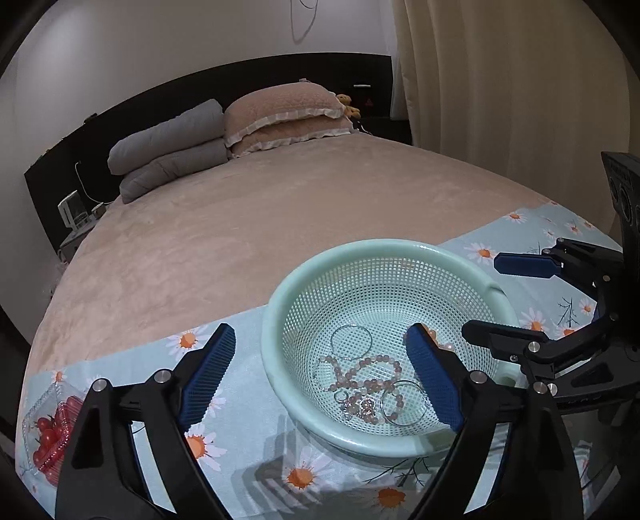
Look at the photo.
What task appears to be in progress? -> The grippers appear to be handling jewellery in or around a basket.
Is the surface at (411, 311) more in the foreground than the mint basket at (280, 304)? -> No.
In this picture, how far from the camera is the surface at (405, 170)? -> Approximately 0.647m.
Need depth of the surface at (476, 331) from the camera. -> Approximately 0.117m.
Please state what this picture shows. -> The picture shows black gripper arms with blue pads around a mint-green perforated basket holding beaded jewellery, set on a daisy-patterned cloth at the end of a bed.
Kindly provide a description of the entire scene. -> The scene is a bedroom with a bed covered in a pinkish-beige spread, with grey and pink pillows against a dark headboard and a beige curtain to the right. In the foreground, a light blue daisy-patterned cloth holds a mint-green basket containing beaded and ring-shaped jewellery, and a clear container of red fruit-like items sits at the left. Black gripper arms with blue pads extend into view from the bottom and the right.
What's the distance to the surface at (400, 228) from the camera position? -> Approximately 0.406m.
